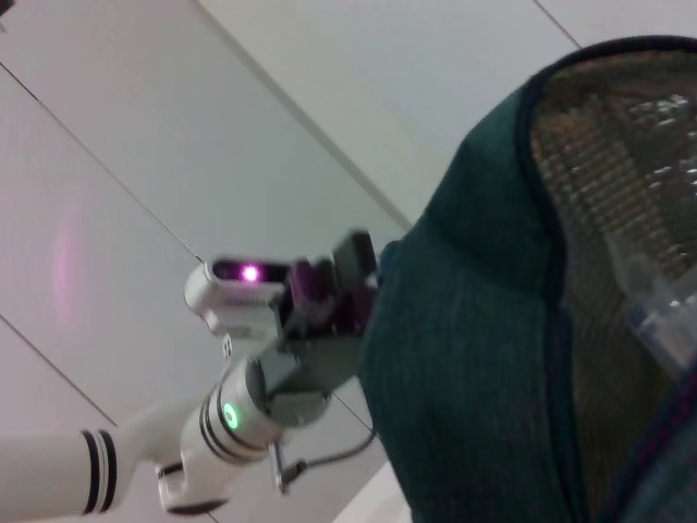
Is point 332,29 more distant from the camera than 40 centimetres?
yes
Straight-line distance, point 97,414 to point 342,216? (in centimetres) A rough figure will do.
about 66 centimetres
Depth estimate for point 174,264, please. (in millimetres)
about 1378 millimetres
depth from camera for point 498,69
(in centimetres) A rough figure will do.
about 71 centimetres
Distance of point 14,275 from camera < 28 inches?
no
